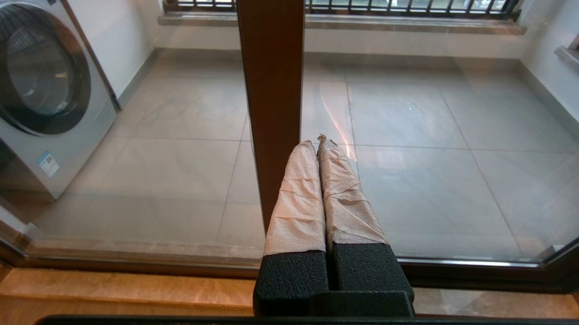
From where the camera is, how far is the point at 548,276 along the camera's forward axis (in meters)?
1.05

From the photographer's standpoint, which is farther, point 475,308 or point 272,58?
point 475,308

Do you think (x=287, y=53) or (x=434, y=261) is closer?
(x=287, y=53)

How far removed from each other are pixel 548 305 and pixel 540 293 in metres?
0.04

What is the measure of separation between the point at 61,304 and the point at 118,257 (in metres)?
0.22

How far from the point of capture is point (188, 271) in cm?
93.1

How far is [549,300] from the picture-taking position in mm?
1033

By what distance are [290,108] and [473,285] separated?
3.445 ft

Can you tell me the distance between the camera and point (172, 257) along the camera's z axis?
939 millimetres

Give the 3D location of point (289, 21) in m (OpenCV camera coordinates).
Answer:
(-0.001, -0.162, 0.330)

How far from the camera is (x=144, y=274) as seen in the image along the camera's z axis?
959 mm

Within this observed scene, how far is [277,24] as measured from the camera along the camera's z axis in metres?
0.33

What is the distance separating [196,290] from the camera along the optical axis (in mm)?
914

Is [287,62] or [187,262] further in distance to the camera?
[187,262]

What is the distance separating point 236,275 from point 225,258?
0.209ft

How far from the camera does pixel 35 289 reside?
94.3 cm

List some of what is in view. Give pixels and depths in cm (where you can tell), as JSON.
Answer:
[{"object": "brown stile", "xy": [271, 90], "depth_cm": 40.1}, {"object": "washing machine", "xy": [40, 90]}]

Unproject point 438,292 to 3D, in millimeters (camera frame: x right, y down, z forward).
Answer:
(524, 448, 1050)
